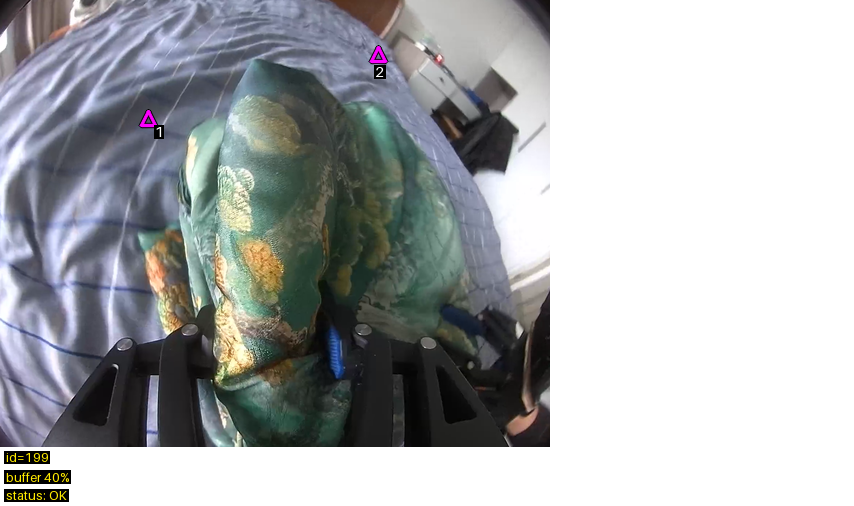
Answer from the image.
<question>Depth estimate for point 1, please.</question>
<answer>The camera is 7.2 in from point 1.</answer>
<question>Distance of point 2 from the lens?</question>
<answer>Approximately 32.8 in.</answer>
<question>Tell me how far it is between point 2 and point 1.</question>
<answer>My estimate is 47.9 in.</answer>
